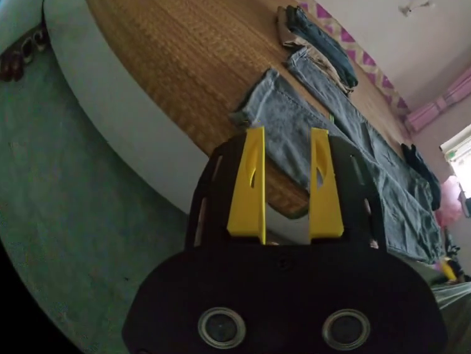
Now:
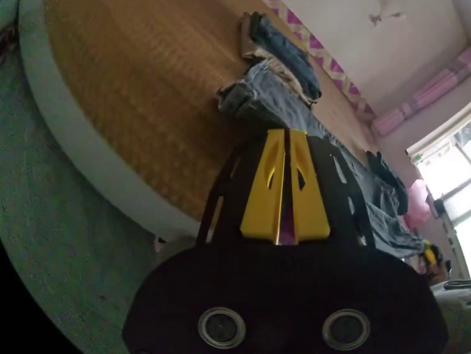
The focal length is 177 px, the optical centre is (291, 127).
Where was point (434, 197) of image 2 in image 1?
[466, 195]
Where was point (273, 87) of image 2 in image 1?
[313, 73]
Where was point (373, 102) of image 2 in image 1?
[407, 96]
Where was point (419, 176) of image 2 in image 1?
[452, 173]
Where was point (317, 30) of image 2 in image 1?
[348, 24]
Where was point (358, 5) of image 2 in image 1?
out of view
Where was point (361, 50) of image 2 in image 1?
[393, 42]
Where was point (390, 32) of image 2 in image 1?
[421, 24]
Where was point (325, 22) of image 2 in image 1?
[355, 15]
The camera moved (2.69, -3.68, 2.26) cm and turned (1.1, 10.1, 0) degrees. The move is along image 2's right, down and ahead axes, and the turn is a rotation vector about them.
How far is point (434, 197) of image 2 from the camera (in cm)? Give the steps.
In image 1: (466, 195)
Lens distortion: too large to triangulate
Depth ≈ 150.9 cm
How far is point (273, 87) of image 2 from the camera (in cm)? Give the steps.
In image 1: (313, 73)
Lens distortion: small
Without the rotation = (313, 73) rotated by (-1.1, -10.1, 0) degrees = (282, 77)
Disparity in y = 77 − 87 = -10 px
Pixels from centre = 77 − 127 = -50 px
Depth = (focal length × move down − pixels from centre × move ahead) ÷ disparity = (177 × (-3.68) − (-50) × 2.26) ÷ (-10) = (-651.36 − (-113)) ÷ (-10) = -538.36 ÷ (-10) = 53.8 cm
